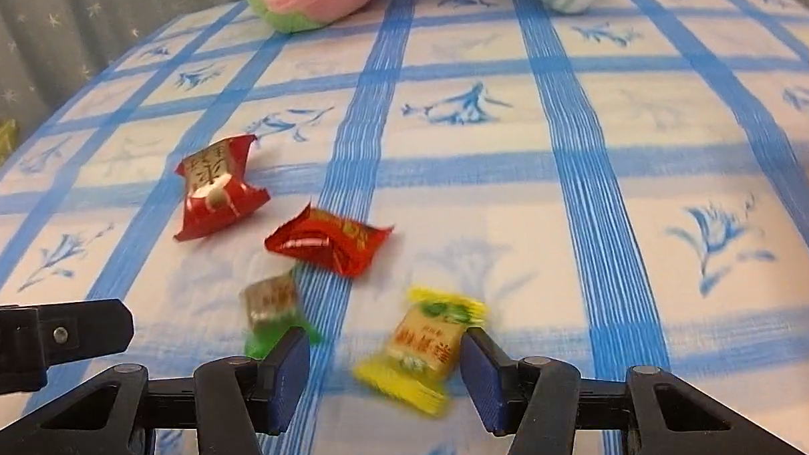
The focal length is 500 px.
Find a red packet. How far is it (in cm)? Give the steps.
Location: (319, 237)
Endpoints: (279, 227), (374, 253)
Apparent span = √((374 - 279)² + (253 - 227)²) = 98 px
Physical span ≈ 4.2 cm
Distance = focal length · physical span / apparent span = 500 · 4.2 / 98 = 21.4 cm
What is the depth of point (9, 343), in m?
0.11
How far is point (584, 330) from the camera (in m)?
0.17
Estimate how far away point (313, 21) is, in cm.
42.0
